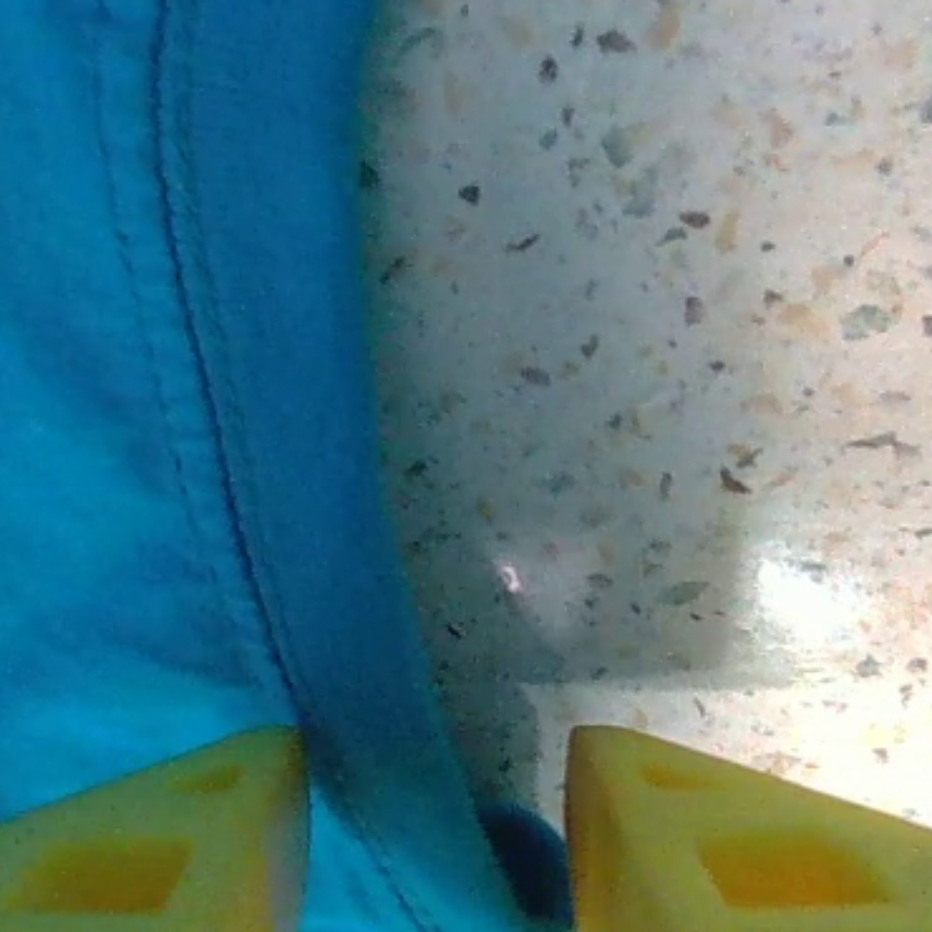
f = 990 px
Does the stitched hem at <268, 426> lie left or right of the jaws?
left
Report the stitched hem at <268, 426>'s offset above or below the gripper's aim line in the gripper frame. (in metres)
up by 0.032
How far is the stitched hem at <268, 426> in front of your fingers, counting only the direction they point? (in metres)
0.009
